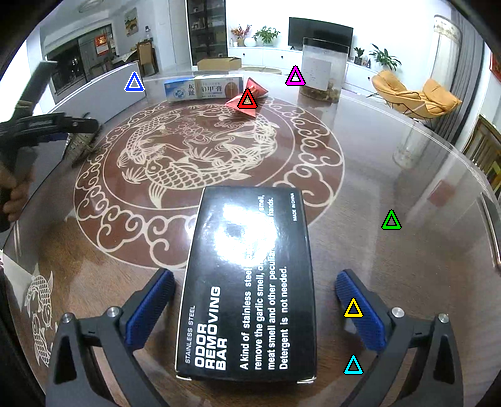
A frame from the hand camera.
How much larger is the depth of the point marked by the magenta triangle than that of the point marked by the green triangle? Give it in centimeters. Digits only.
196.0

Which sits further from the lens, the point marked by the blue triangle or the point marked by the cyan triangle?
point marked by the blue triangle

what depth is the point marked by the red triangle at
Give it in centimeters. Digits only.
23.1

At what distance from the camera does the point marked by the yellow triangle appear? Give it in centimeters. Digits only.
8.0

